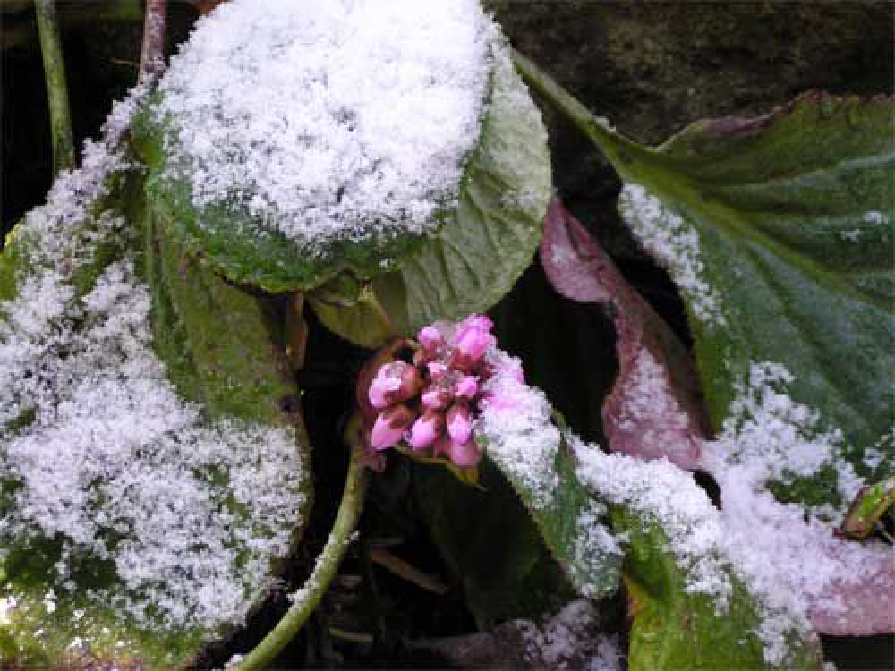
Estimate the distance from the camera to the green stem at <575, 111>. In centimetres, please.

50.2 cm

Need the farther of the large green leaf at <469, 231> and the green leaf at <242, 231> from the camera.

the large green leaf

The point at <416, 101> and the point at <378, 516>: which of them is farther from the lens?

the point at <378, 516>

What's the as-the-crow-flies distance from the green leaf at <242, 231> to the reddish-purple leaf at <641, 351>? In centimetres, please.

12.1 cm

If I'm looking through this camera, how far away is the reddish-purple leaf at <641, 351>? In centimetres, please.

46.1 cm

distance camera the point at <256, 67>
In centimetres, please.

41.8 cm

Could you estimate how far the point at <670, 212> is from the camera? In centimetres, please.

49.4 cm

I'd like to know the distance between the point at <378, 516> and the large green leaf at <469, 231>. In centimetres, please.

9.0 cm

